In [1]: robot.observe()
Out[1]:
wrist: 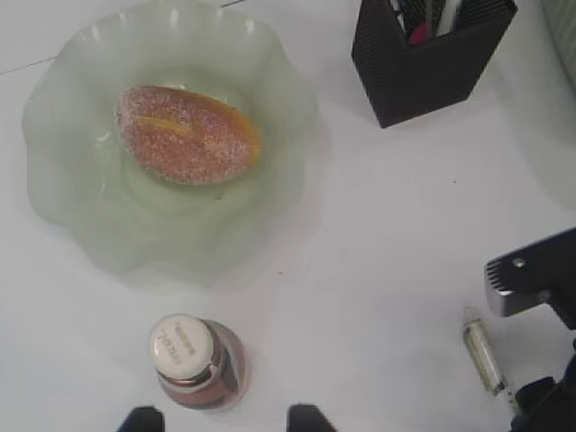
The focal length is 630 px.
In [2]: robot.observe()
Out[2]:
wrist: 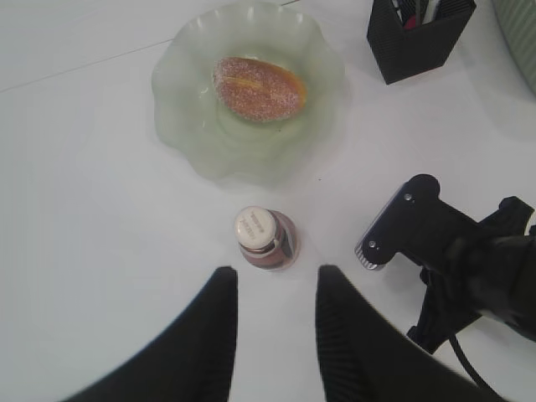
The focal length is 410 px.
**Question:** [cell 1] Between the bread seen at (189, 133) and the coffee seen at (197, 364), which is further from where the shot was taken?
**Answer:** That would be the bread.

